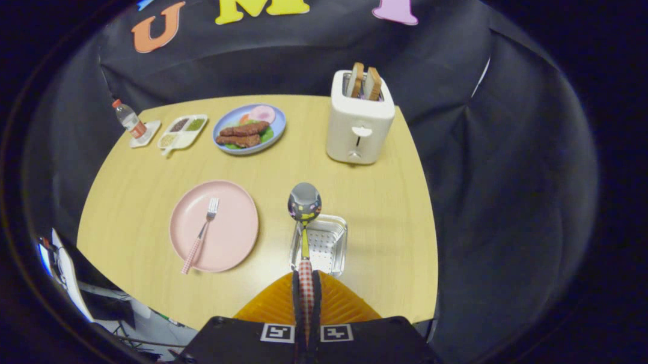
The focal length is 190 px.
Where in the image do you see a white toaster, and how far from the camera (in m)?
(358,125), 0.337 m

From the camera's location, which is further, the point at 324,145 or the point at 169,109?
the point at 169,109

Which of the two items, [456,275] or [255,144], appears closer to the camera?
[255,144]

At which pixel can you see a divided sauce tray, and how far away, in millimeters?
(183, 132), 460 millimeters

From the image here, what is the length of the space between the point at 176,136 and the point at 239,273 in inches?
19.32

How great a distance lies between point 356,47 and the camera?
509 millimetres

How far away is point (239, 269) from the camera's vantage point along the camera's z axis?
0.963ft

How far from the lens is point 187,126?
476 millimetres

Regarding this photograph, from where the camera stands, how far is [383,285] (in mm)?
294

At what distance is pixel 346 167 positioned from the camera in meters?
0.45

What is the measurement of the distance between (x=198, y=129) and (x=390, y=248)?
61.7 centimetres

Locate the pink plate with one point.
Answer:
[237,208]

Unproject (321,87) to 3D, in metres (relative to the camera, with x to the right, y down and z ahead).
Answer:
(-0.006, -0.423, 0.670)

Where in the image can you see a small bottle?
(128, 120)

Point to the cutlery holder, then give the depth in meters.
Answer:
(327, 245), 0.324 meters

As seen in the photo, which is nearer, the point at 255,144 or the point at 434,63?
the point at 255,144

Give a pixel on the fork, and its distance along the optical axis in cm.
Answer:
(202,232), 32.3 cm

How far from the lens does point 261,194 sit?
0.39 metres

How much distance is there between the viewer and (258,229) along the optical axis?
34.5 cm

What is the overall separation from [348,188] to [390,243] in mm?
160

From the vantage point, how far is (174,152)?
442 millimetres

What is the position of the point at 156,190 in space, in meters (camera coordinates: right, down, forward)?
(-0.439, 0.020, 0.365)

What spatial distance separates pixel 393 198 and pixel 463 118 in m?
0.65
